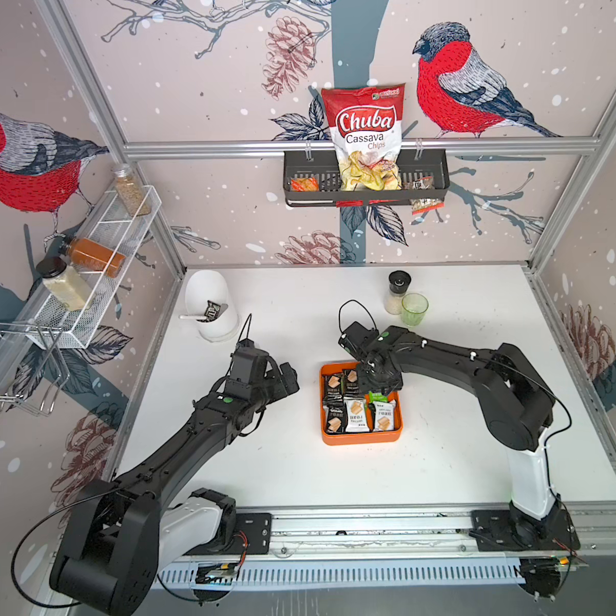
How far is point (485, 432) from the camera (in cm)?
55.8
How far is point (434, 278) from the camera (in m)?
1.193
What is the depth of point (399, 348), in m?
0.653
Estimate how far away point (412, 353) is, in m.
0.636
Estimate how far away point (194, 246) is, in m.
1.216
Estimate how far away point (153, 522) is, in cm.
41.0
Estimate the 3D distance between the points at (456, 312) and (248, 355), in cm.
67.2
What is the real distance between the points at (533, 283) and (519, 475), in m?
0.769
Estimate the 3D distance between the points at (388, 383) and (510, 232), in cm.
72.0
